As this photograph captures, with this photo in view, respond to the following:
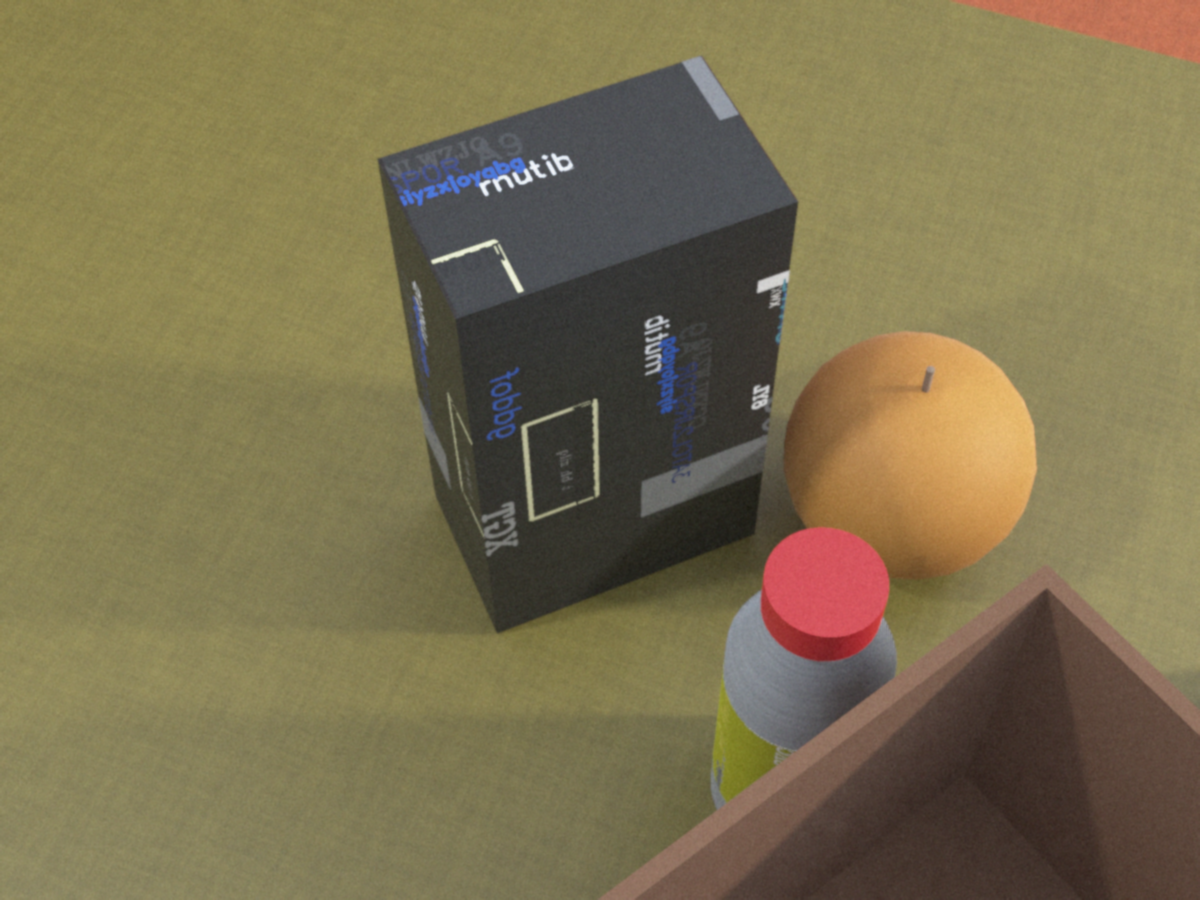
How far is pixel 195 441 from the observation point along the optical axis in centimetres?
58.2

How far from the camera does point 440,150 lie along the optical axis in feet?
1.415

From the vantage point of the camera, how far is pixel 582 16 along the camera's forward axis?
0.696m

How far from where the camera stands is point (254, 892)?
494mm

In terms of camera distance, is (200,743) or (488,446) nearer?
(488,446)

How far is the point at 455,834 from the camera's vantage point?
50.3 cm

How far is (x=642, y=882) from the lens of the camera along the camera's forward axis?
37.2 cm

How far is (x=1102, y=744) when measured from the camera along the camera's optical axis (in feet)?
1.409

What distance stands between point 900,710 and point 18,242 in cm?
39.4

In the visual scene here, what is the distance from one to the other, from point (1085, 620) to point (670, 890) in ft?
0.390

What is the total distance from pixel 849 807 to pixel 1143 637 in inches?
5.83

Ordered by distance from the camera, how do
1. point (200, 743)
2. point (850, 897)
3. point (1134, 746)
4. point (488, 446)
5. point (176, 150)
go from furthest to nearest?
point (176, 150)
point (200, 743)
point (850, 897)
point (488, 446)
point (1134, 746)

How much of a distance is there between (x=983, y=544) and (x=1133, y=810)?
0.103m

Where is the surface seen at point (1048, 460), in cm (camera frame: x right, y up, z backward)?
(15.3, -0.4, -57.4)

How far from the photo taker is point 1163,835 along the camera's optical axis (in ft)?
1.405

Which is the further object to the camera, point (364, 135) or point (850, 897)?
point (364, 135)

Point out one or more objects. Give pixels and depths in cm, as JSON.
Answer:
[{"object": "box", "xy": [593, 332], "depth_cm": 43.0}]

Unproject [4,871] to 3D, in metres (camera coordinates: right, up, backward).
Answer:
(-0.176, -0.124, -0.498)
